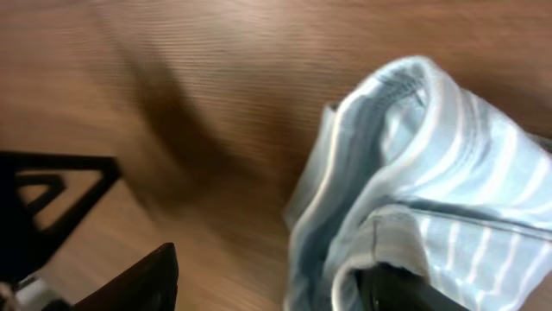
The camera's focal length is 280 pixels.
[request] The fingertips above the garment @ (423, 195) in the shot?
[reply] no
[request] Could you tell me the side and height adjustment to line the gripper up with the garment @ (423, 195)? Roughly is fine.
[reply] 7 cm to the right, then 0 cm up
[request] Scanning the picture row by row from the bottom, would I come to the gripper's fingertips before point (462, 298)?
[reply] no
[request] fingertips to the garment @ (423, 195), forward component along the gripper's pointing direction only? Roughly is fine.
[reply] 3 cm
